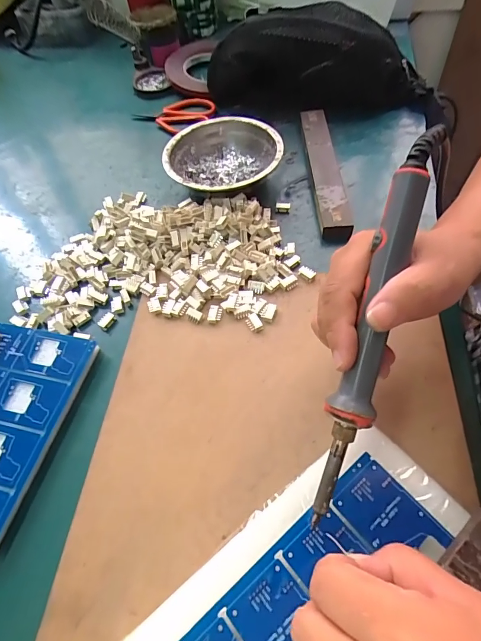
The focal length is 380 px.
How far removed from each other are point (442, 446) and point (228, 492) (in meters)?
0.152

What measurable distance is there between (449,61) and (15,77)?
708 mm

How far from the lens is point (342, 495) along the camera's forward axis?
0.753 ft

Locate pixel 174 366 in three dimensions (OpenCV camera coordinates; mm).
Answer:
(-55, 38, 312)

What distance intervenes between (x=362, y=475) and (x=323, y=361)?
3.77 inches

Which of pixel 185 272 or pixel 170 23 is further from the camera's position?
pixel 170 23

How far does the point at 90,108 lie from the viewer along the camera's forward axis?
1.690ft

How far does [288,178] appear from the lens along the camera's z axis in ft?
1.409

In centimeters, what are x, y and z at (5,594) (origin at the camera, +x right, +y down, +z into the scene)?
(-14.9, 17.4, 23.9)

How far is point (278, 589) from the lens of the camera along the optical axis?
0.206 m

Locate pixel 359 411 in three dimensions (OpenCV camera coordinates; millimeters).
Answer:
(63, 48, 198)

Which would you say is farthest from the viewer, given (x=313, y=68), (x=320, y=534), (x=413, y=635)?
(x=313, y=68)

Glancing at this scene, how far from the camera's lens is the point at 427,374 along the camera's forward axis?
29.0cm

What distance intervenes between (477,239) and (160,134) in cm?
40.2

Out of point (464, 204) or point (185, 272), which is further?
point (185, 272)

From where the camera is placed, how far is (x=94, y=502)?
0.841 ft

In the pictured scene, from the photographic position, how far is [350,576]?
160 mm

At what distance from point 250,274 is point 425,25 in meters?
0.537

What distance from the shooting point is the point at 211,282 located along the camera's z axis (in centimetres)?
34.5

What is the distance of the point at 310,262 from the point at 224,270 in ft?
0.279

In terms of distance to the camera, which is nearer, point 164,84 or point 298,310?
point 298,310

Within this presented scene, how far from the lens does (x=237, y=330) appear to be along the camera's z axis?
1.072ft

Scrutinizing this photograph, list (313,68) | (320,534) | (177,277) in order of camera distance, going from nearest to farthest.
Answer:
(320,534) → (177,277) → (313,68)
